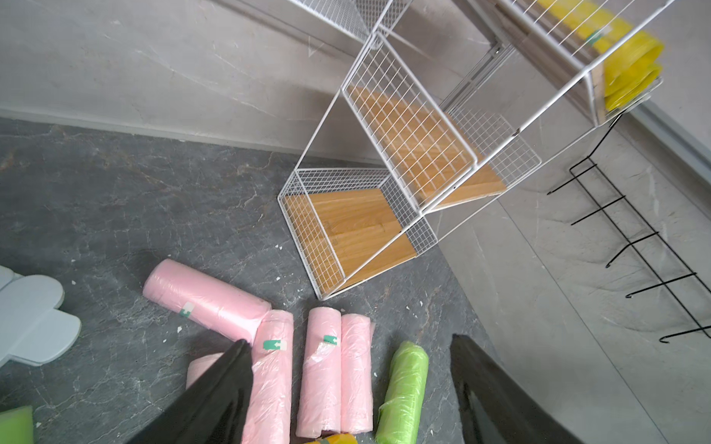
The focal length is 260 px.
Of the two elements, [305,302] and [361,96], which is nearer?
[361,96]

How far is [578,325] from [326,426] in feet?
1.90

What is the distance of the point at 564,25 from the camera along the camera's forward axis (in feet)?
0.59

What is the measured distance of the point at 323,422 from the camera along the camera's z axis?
0.980ft

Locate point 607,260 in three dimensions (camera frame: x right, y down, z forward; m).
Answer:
(0.508, 0.072, 0.525)

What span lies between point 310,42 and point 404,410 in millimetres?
548

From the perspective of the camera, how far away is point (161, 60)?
35.2cm

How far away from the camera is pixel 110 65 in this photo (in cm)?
33.0

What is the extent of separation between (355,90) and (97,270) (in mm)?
361

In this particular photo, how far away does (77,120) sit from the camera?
0.35 metres

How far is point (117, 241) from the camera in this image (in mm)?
308

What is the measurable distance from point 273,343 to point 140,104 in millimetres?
393

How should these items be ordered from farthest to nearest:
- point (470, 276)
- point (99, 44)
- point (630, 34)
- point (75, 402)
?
point (470, 276), point (99, 44), point (75, 402), point (630, 34)

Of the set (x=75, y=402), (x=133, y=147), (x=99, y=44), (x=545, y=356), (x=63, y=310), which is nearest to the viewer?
(x=75, y=402)

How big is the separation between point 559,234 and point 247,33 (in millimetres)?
713

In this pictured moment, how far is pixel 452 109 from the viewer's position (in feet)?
2.40

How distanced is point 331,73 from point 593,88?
1.324 ft

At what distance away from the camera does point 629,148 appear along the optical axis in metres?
0.49

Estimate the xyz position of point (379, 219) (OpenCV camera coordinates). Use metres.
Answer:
(0.055, -0.007, 0.612)

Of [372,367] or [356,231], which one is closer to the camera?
[372,367]

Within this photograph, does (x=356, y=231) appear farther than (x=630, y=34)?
Yes

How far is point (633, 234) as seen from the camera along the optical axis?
49.5 centimetres

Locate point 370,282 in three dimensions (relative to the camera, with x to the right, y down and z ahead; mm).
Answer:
(29, 110, 511)
